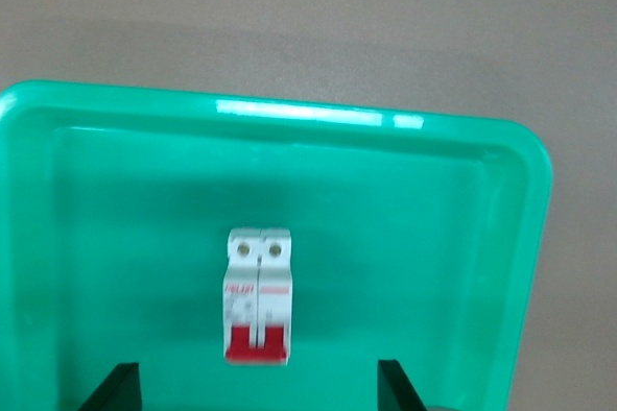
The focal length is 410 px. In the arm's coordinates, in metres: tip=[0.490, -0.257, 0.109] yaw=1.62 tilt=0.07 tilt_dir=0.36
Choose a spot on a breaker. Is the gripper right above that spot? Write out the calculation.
Breaker: at (258, 296)
Where the gripper would land: (261, 320)
Error right in the image ≈ -0.001 m
Error up in the image ≈ 0.012 m
Image right, in the arm's axes = (cos(yaw), sin(yaw)) = (cos(1.62), sin(1.62)) = (-0.049, 0.999)
Image up, in the arm's axes = (-sin(yaw), cos(yaw)) = (-0.999, -0.049)
Move = error right * image right + error up * image up = -0.001 * (-0.049, 0.999) + 0.012 * (-0.999, -0.049) = (-0.012, -0.002) m
Target = tip + move = (0.490, -0.257) + (-0.012, -0.002) = (0.478, -0.259) m
Length of the move = sqrt((-0.012)^2 + (-0.002)^2) = 0.012 m
Lined up (within 0.02 m)? 0.012 < 0.02, so yes
